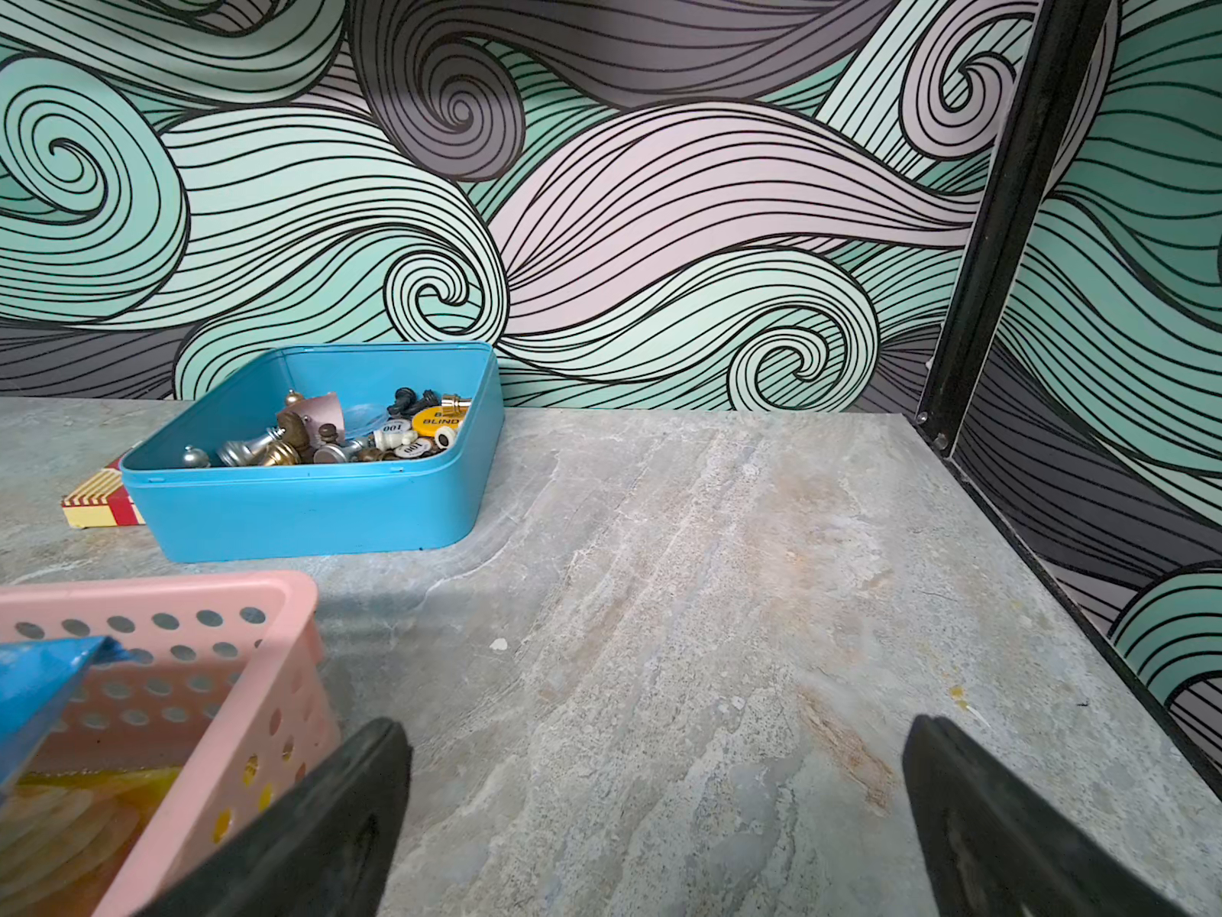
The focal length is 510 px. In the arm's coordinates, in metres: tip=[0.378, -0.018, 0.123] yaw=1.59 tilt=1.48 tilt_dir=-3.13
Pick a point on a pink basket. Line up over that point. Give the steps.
Pink basket: pixel (160, 724)
Where the gripper would land: below the image
Gap right in the image ≈ -0.196 m
Gap up in the image ≈ 0.066 m
Image right, in the arm's axes = (cos(yaw), sin(yaw)) = (cos(1.59), sin(1.59)) = (-0.019, 1.000)
Image up, in the arm's axes = (-sin(yaw), cos(yaw)) = (-1.000, -0.019)
Move = gap right * image right + gap up * image up = -0.196 * (-0.019, 1.000) + 0.066 * (-1.000, -0.019) = (-0.062, -0.197) m
Target = tip + move = (0.378, -0.018) + (-0.062, -0.197) = (0.316, -0.215) m
Length of the move = sqrt((-0.062)^2 + (-0.197)^2) = 0.207 m
Already lined up (within 0.02 m)? 0.207 >= 0.02, so no
